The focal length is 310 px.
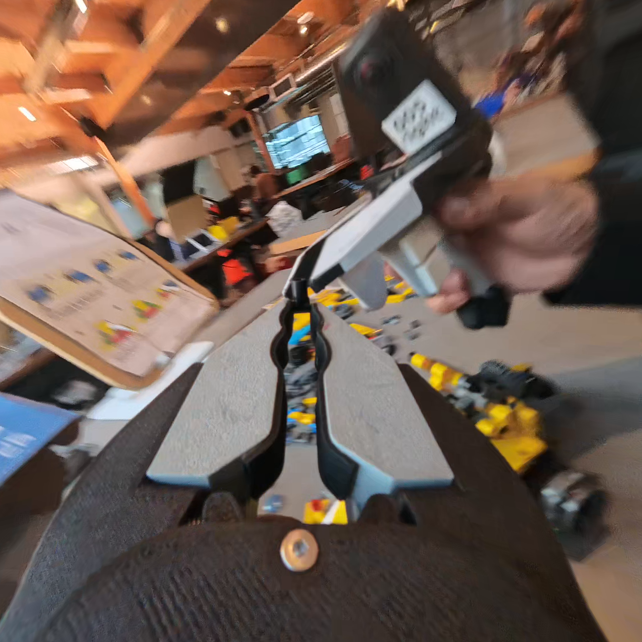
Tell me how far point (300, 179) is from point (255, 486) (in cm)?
528.3

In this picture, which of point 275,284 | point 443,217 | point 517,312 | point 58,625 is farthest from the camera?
point 275,284

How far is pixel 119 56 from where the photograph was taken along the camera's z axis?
15.103ft

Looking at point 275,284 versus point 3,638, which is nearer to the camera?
point 3,638

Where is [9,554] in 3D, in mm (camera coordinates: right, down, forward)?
(-234, 175, 209)

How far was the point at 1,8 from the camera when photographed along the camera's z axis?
10.320ft

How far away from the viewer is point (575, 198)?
18.7 cm

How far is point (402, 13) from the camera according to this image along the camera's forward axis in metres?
0.184

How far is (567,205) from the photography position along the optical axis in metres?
0.187

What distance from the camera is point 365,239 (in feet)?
0.460

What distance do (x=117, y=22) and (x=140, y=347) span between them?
19.207 feet

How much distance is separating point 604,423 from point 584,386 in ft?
0.123

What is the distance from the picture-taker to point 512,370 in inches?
8.22

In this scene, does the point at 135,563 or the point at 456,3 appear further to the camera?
the point at 456,3

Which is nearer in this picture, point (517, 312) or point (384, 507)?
point (384, 507)

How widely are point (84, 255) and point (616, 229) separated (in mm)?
671

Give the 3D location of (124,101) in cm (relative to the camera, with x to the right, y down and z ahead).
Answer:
(-318.4, -350.5, 494.8)

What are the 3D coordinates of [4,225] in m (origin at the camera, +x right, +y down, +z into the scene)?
(-0.527, -0.157, 0.489)

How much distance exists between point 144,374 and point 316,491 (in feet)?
1.025

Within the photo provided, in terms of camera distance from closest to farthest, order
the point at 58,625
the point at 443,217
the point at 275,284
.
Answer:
the point at 58,625 → the point at 443,217 → the point at 275,284

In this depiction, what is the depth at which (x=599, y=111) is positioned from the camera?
85.3 centimetres

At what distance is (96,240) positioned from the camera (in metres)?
0.570

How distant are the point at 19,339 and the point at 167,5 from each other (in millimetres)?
4765
